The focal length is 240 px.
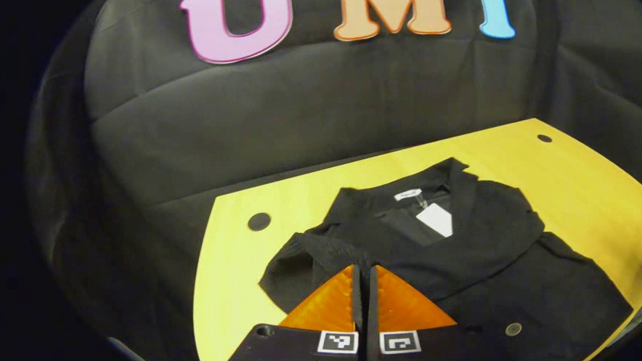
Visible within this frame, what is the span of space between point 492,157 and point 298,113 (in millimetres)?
480

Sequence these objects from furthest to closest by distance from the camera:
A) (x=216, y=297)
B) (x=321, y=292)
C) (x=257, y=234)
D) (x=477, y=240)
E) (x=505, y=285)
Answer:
(x=257, y=234), (x=216, y=297), (x=477, y=240), (x=505, y=285), (x=321, y=292)

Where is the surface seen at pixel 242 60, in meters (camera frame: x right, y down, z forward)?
(-0.195, -0.303, 0.443)

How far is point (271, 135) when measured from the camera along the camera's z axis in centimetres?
55.2

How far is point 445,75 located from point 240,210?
2.113 ft

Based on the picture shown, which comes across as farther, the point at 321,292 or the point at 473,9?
the point at 473,9

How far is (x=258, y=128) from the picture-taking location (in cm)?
53.7

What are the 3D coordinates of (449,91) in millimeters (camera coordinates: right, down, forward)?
(352, -287, 526)

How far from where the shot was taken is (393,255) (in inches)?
11.49

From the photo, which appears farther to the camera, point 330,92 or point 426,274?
point 330,92

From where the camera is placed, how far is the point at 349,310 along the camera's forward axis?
89 millimetres

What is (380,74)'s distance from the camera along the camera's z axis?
49.4 centimetres

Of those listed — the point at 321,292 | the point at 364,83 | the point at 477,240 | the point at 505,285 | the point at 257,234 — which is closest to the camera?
the point at 321,292

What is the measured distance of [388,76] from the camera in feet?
1.637

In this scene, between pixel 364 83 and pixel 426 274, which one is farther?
pixel 364 83

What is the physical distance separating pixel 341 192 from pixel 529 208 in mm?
326

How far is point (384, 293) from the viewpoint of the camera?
102 millimetres

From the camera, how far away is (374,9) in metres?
0.387

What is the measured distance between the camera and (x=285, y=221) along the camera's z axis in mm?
421

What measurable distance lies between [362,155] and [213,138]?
40.4 centimetres

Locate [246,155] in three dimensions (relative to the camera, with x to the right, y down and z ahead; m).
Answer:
(-0.194, -0.071, 0.569)

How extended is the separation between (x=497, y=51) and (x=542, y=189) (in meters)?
0.496

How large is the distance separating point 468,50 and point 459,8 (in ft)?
0.499
